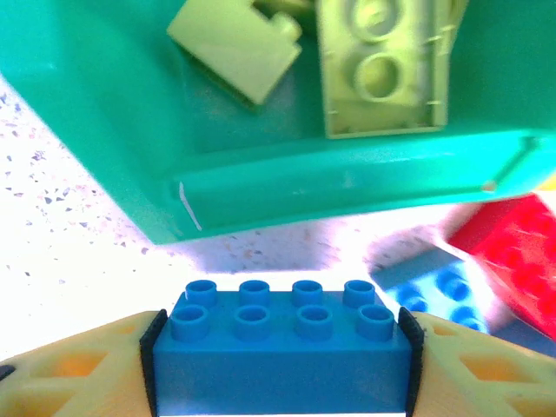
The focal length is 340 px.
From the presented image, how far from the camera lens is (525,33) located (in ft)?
0.293

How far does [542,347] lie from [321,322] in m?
0.106

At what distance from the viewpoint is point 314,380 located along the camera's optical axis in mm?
80

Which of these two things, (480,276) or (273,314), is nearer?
(273,314)

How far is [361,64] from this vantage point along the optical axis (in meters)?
0.093

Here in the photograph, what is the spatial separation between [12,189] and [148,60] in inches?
3.26

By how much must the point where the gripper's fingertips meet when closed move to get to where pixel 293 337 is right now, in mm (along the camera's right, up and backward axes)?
(2, 2, 10)

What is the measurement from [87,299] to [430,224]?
141mm

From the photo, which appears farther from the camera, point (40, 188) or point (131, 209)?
point (40, 188)

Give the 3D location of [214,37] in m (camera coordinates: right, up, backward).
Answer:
(-0.017, 0.045, -0.090)

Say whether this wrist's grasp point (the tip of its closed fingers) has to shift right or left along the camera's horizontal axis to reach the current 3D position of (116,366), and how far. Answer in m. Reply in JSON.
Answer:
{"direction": "left", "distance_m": 0.032}

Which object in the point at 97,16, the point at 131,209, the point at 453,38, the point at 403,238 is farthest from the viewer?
the point at 403,238

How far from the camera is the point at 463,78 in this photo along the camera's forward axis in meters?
0.116

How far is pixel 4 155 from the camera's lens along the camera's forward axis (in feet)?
0.403

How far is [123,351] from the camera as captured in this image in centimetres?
6.8

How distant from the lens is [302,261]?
137 millimetres

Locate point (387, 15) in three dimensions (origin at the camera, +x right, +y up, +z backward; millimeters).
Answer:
(29, 52, -90)

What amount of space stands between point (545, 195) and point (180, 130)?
5.76 inches

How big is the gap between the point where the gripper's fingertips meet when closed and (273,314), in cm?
0.6

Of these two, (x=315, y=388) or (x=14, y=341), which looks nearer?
(x=315, y=388)

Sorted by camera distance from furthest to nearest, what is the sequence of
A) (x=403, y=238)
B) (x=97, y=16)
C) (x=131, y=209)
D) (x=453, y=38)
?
1. (x=403, y=238)
2. (x=453, y=38)
3. (x=131, y=209)
4. (x=97, y=16)

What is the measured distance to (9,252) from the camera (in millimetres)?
128

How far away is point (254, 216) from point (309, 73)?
6.0 cm

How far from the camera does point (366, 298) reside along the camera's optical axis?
9.7cm

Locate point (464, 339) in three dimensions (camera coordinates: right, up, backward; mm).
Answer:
(41, -29, -73)

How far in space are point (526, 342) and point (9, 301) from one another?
20.5cm

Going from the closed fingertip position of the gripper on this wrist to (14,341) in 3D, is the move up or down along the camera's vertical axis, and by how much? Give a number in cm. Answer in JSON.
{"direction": "down", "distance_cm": 1.9}
